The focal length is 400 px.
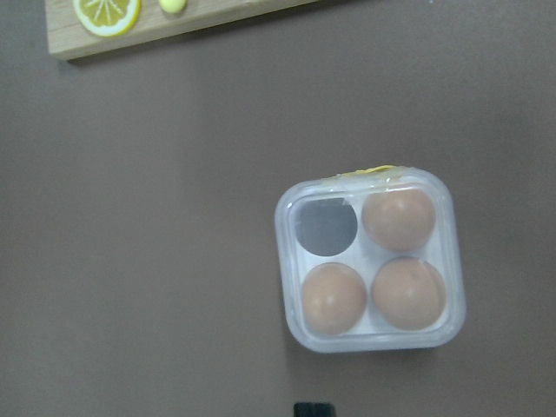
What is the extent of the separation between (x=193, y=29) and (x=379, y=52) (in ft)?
0.48

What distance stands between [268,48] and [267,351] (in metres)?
0.23

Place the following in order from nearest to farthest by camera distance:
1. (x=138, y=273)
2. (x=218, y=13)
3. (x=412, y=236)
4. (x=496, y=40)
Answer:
(x=412, y=236)
(x=496, y=40)
(x=218, y=13)
(x=138, y=273)

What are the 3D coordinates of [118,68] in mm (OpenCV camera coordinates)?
(-137, -118, 342)

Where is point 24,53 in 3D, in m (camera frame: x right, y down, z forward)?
(-0.236, -0.143, 0.371)

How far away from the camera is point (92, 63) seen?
1.146ft

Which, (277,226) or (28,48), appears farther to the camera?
(28,48)

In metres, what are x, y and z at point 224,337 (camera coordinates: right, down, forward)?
(-0.043, 0.103, 0.316)

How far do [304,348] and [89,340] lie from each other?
194mm

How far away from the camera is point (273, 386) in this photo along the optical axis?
1.000ft

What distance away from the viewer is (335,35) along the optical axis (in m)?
0.29

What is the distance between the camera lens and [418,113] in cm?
27.5

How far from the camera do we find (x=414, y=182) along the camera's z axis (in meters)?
0.23

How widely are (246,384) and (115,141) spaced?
0.23 meters

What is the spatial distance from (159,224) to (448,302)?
224 millimetres

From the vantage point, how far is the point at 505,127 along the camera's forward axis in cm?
26.0

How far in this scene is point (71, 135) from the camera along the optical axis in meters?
0.36

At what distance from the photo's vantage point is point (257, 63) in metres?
0.31

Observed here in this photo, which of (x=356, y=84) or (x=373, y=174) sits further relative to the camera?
(x=356, y=84)

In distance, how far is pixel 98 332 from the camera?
0.35 metres

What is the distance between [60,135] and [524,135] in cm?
36.8

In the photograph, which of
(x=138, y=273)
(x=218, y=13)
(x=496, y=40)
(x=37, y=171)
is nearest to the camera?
(x=496, y=40)

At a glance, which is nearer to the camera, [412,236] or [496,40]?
[412,236]
